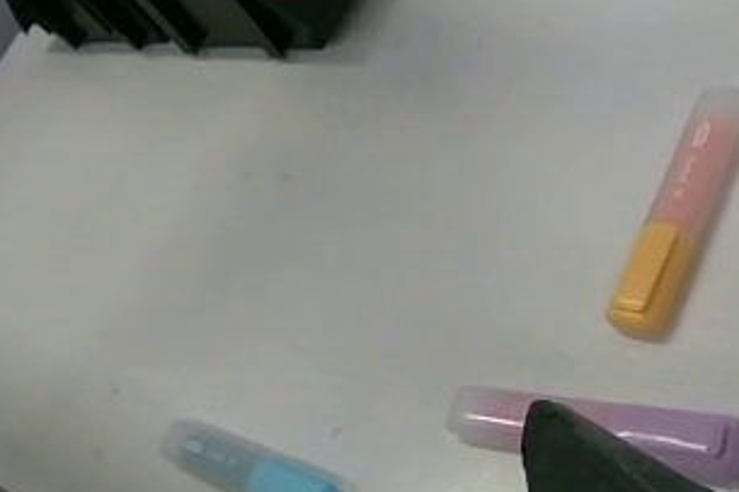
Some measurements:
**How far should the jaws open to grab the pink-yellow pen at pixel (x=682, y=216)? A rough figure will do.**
1 inch

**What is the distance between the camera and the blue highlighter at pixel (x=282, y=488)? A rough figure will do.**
17 inches

